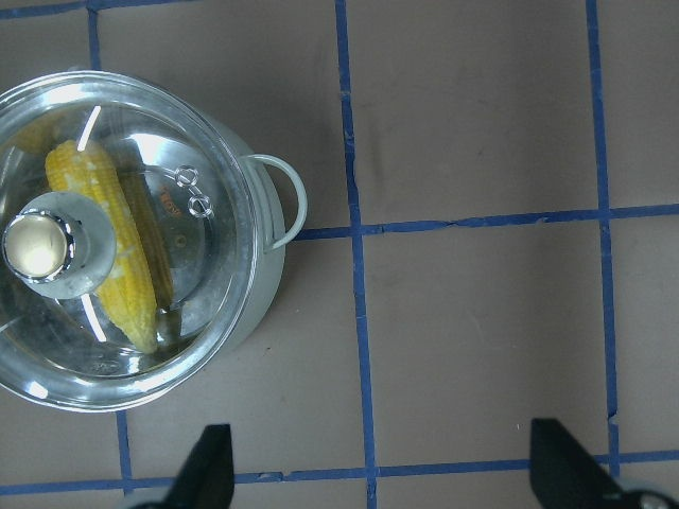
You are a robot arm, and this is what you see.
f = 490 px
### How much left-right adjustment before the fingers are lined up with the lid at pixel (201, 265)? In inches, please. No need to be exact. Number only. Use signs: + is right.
-5

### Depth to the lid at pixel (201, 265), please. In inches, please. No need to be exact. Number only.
17

